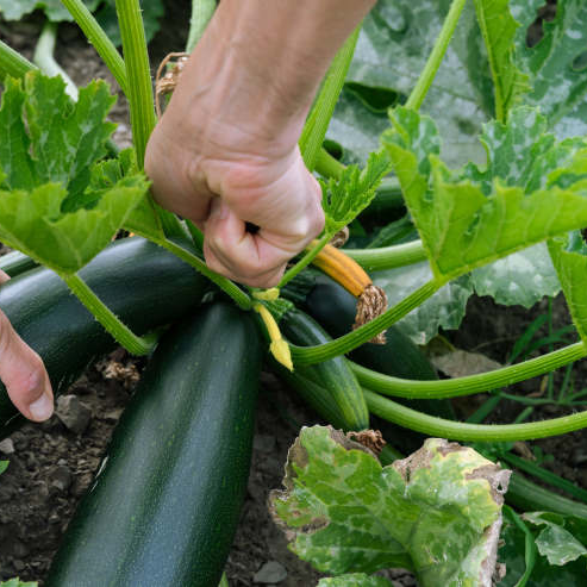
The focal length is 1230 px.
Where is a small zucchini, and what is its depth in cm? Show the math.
Location: (325, 376)
Edges: (287, 312), (356, 429)
Size in the image = sqrt((356 - 287)**2 + (429 - 312)**2) = 136 px
Actual size ~ 11.3 cm
Distance from the camera = focal length * actual size / size in the image = 1230 * 11.3 / 136 = 102.2 cm
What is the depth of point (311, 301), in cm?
110.7
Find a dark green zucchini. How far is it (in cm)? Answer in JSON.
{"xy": [47, 333], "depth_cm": 95.8}
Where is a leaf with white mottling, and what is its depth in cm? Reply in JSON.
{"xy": [501, 189], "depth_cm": 73.1}
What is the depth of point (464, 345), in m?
1.25
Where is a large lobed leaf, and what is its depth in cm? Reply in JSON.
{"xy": [18, 169], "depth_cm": 79.1}
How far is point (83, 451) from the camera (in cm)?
106.8
